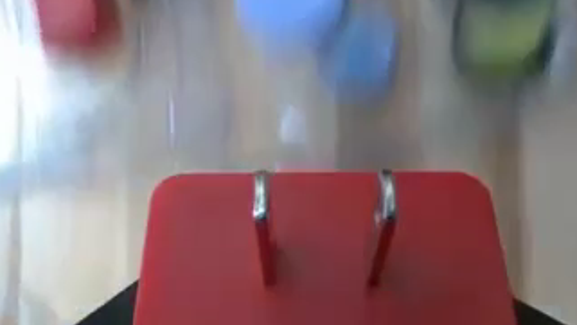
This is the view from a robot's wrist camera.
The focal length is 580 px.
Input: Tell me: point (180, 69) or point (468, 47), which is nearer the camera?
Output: point (468, 47)
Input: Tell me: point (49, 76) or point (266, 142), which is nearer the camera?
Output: point (266, 142)
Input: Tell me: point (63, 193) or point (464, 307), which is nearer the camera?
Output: point (464, 307)
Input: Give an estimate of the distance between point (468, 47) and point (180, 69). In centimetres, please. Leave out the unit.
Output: 16.2
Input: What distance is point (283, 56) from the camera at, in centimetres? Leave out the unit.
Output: 32.5
